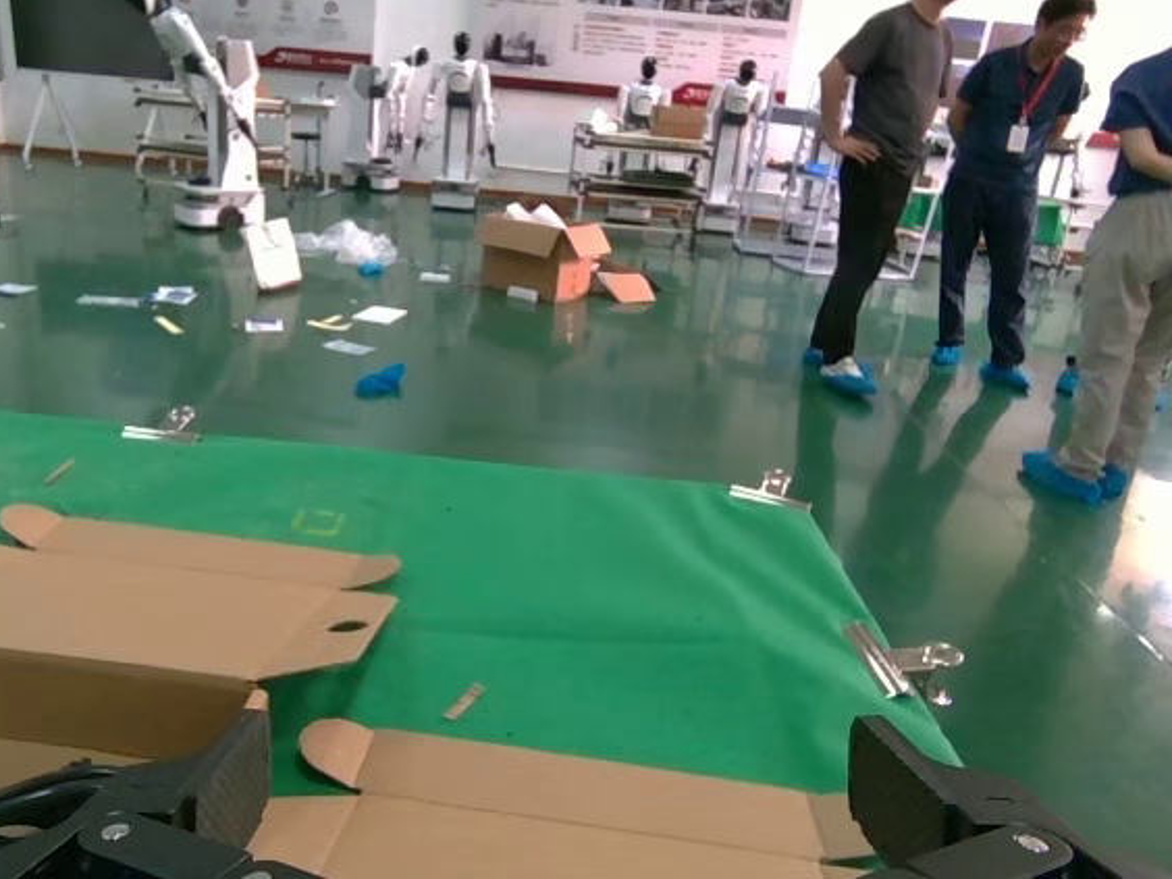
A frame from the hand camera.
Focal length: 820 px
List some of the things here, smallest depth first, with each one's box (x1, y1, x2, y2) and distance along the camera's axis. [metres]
- open cardboard box: [251, 719, 871, 879]; 0.407 m
- metal binder clip: [846, 621, 964, 707]; 0.539 m
- metal binder clip: [123, 405, 199, 445]; 0.821 m
- blue shoe cover: [1022, 451, 1103, 505]; 2.696 m
- blue shoe cover: [979, 362, 1031, 393]; 3.529 m
- open cardboard box: [476, 214, 611, 303]; 4.273 m
- clear plastic bag: [295, 218, 397, 266]; 5.005 m
- white humanoid robot: [707, 60, 769, 216]; 5.738 m
- white humanoid robot: [607, 56, 671, 222]; 6.005 m
- white humanoid robot: [416, 31, 497, 210]; 6.190 m
- white humanoid robot: [343, 48, 428, 193]; 6.365 m

